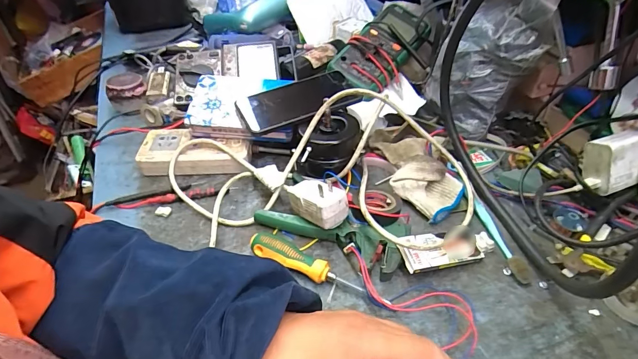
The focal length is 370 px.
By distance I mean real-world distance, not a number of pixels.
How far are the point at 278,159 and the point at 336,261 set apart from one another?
198 mm

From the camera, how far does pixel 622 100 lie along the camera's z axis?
44.7 centimetres

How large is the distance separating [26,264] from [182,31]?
79.8cm

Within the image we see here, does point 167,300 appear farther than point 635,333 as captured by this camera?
No

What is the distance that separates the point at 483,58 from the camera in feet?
1.549

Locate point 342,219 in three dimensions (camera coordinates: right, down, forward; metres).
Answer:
(0.025, 0.043, 0.391)

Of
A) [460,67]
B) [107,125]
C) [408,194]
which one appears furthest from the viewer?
[107,125]

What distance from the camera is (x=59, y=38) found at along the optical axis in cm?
127.7

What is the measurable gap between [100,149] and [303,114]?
335mm

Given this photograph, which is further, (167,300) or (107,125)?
(107,125)

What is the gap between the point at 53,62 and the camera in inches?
45.96

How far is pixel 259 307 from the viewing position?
247mm

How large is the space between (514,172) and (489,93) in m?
0.108

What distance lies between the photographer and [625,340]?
323mm

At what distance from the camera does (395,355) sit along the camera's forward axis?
23.3 centimetres

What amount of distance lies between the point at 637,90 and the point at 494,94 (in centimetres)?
15.9

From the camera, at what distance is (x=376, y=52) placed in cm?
59.5

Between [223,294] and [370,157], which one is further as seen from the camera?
[370,157]

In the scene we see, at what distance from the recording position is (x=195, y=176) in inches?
19.77

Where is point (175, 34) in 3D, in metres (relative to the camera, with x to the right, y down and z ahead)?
(-0.364, -0.368, 0.931)

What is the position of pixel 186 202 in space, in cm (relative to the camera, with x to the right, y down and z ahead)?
(-16.3, 2.8, 45.2)

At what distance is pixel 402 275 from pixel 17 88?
194.8cm

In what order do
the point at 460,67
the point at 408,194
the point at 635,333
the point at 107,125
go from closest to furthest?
1. the point at 635,333
2. the point at 408,194
3. the point at 460,67
4. the point at 107,125
